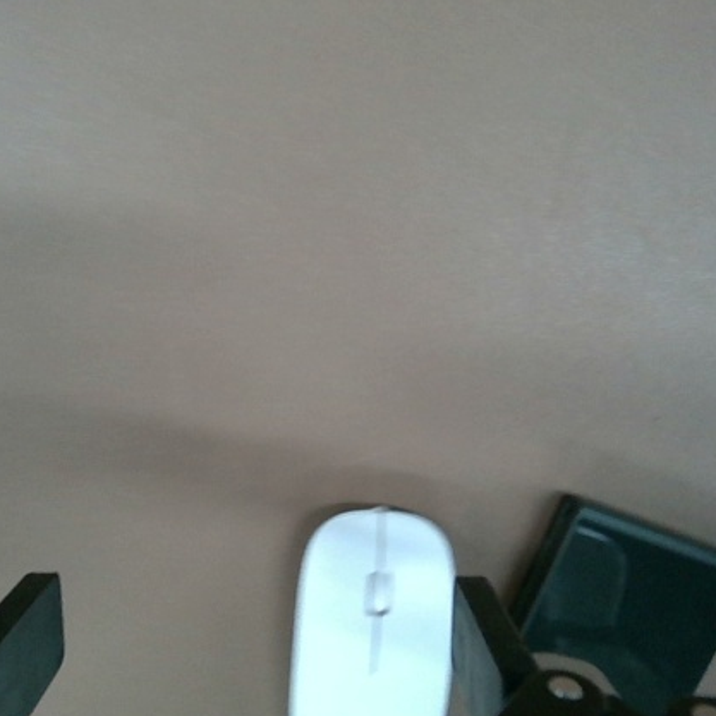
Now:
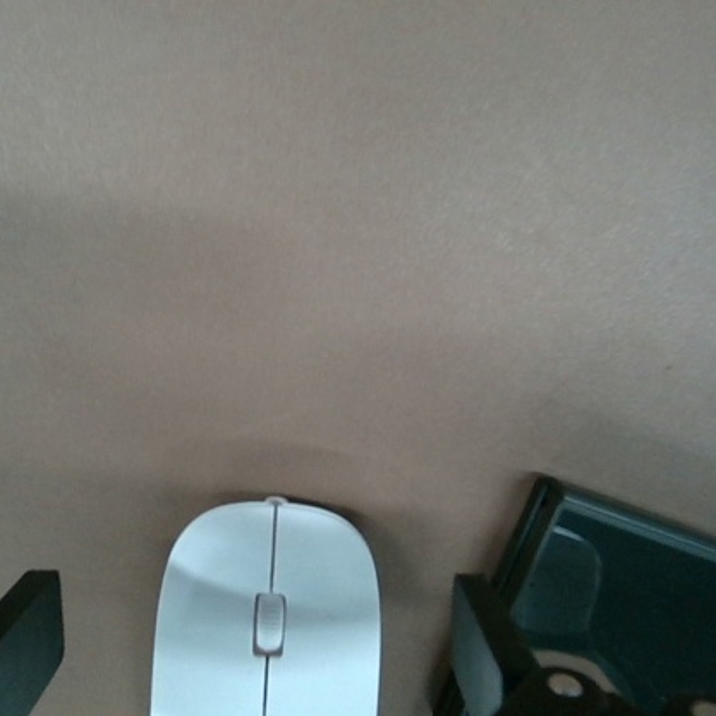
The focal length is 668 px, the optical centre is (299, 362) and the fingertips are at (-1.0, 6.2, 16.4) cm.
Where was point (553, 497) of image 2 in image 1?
[574, 508]
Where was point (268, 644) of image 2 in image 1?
[377, 606]
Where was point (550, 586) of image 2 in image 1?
[579, 583]
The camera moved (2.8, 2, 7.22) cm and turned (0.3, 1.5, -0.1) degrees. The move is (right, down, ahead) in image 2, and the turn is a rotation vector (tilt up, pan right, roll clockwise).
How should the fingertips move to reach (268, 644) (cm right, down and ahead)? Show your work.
Same point in image 1: (377, 606)
Lens distortion: small
Corrected for the turn = (377, 606) rotated by (-0.3, -1.5, 0.1) degrees = (359, 609)
Disparity in x = 359 - 268 = 91 px
Pixels from centre = 359 - 299 = 60 px
Depth = (focal length * move right - pixels from centre * move ahead) / disparity = (668 * 2.8 - 60 * 7.22) / 91 = (1870.4 - 433.2) / 91 = 1437.2 / 91 = 15.8 cm
Right of the camera = (x - centre x) * depth / focal length = (268 - 299) * 15.8 / 668 = -0.7 cm
Down from the camera = (y - centre y) * depth / focal length = (644 - 362) * 15.8 / 668 = 6.7 cm
From the fingertips = (right, down, depth) - fingertips = (-0.7, 6.7, 15.8) - (-1.0, 6.2, 16.4) = (0.3, 0.5, -0.6) cm
Would the fingertips close on that exact spot? yes
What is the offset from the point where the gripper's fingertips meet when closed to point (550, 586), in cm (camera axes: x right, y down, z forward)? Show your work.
Same point in image 1: (579, 583)
Lens distortion: small
Corrected for the turn = (579, 583) rotated by (-0.3, -1.5, 0.1) degrees = (559, 585)
Disparity in x = 559 - 550 = 9 px, too small to triangulate
Estimated depth ≈ 16.7 cm
Right of the camera = (x - centre x) * depth / focal length = (550 - 299) * 16.7 / 668 = 6.3 cm
Down from the camera = (y - centre y) * depth / focal length = (586 - 362) * 16.7 / 668 = 5.6 cm
From the fingertips = (right, down, depth) - fingertips = (6.3, 5.6, 16.7) - (-1.0, 6.2, 16.4) = (7.3, -0.6, 0.3) cm
Would the fingertips close on that exact spot? no
